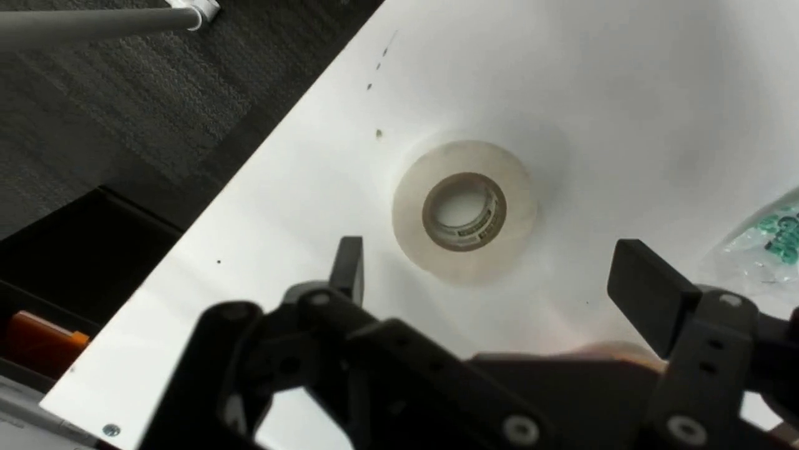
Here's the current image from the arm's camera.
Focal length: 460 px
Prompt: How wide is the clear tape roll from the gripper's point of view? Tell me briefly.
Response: Maybe 0.060 metres.

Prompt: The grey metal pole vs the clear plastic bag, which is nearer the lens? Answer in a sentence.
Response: It's the clear plastic bag.

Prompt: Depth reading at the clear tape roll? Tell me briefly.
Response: Around 0.195 metres.

